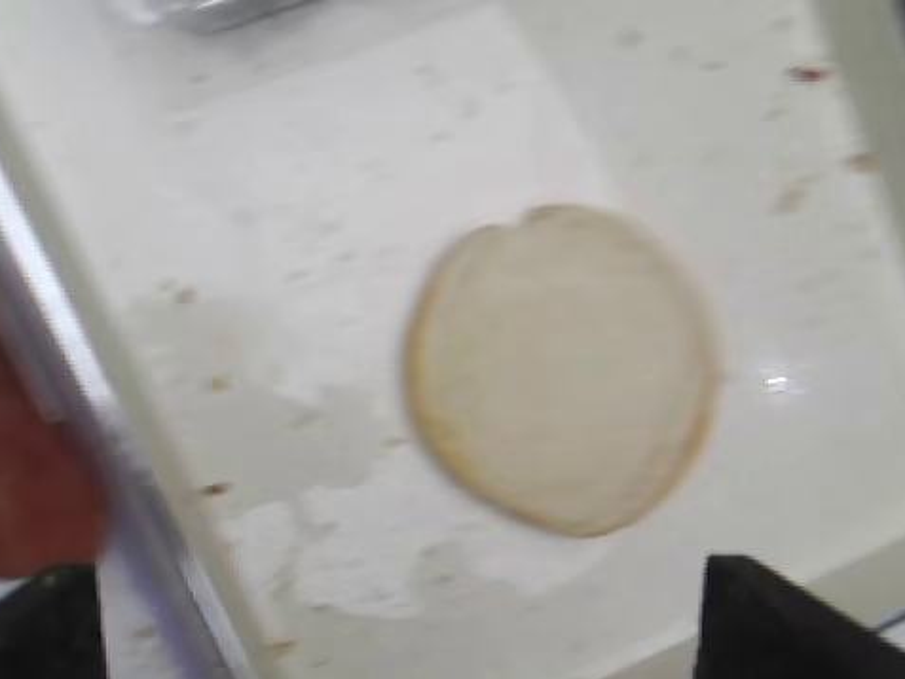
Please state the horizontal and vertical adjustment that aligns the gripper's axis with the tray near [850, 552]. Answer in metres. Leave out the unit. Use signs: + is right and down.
(0.145, 0.080)
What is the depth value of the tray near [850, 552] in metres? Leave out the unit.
0.297
